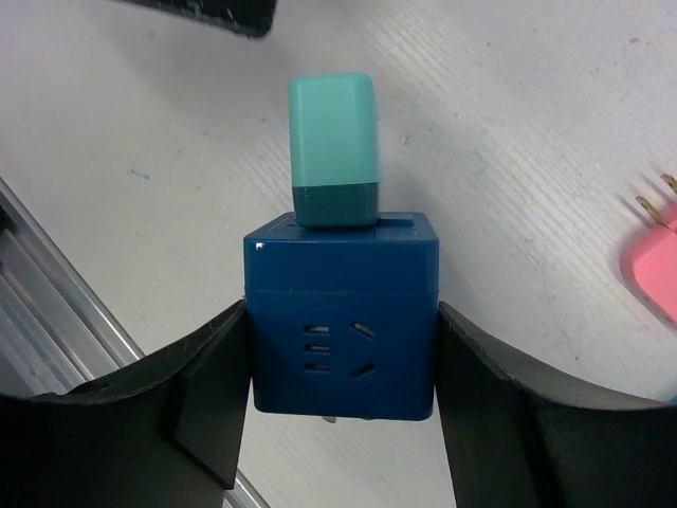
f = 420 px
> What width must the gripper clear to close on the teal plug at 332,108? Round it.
1 inch
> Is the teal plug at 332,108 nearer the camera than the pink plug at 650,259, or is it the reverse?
The teal plug
